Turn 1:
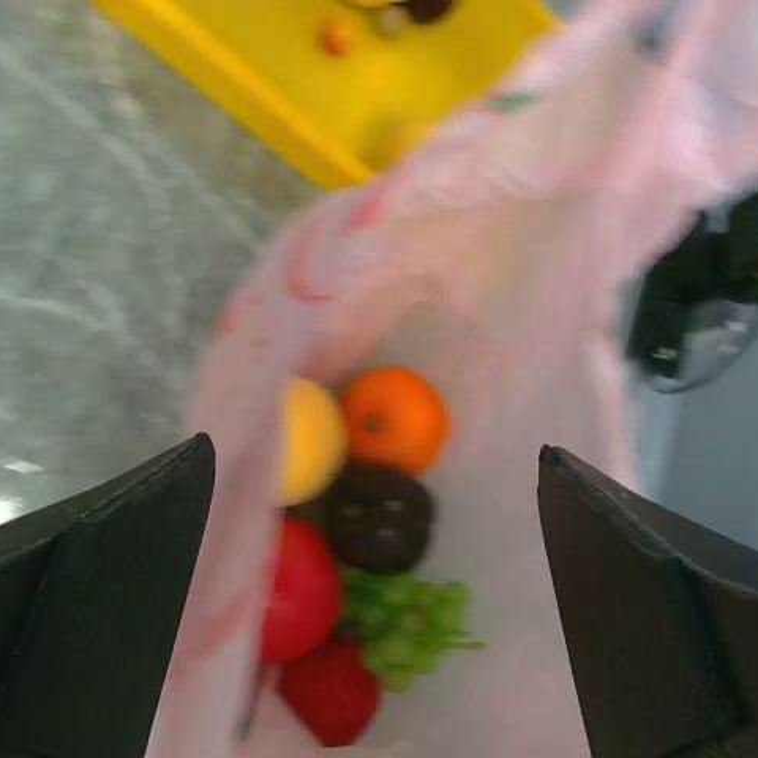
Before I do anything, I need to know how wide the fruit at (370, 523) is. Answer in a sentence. From the image, the width of the fruit at (370, 523) is estimated at 68 mm.
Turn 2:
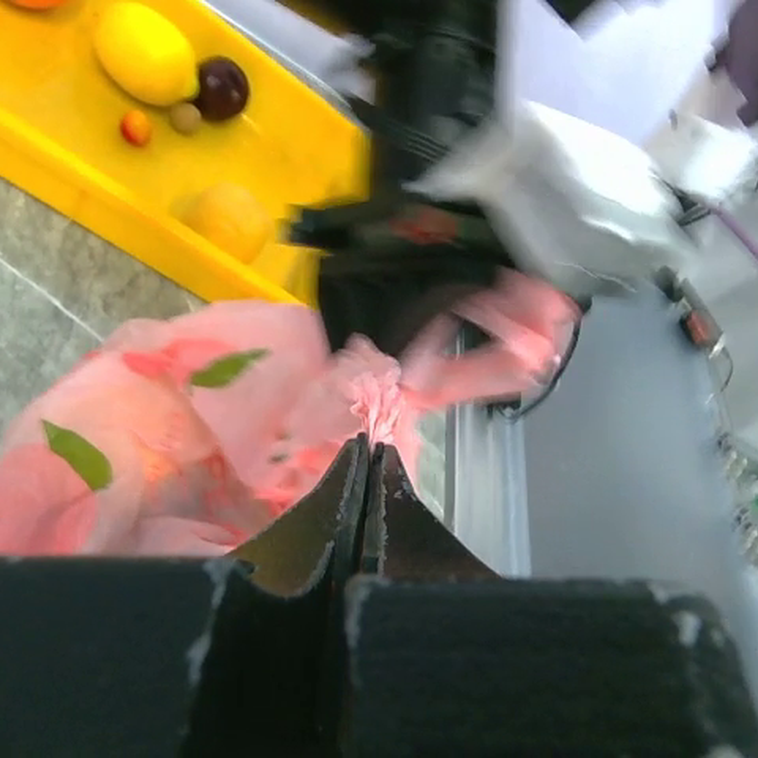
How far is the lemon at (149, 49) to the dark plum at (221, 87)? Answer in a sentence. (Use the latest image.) The direct distance between the lemon at (149, 49) and the dark plum at (221, 87) works out to 67 mm.
